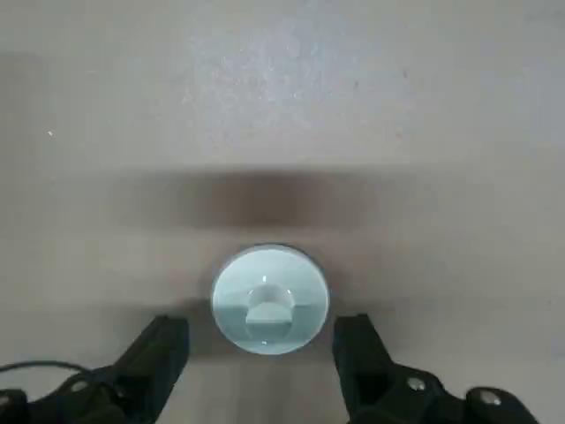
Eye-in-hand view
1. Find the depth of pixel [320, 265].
about 17.8 cm
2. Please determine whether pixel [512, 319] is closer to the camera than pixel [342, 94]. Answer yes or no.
no
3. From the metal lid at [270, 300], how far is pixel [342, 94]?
about 10.5 cm
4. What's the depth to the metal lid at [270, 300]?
about 16.8 cm
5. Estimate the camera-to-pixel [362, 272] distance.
about 17.9 cm
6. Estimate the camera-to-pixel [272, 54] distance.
about 15.6 cm
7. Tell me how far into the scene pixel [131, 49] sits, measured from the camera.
about 15.4 cm
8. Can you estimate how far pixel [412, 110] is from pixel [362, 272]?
about 8.4 cm
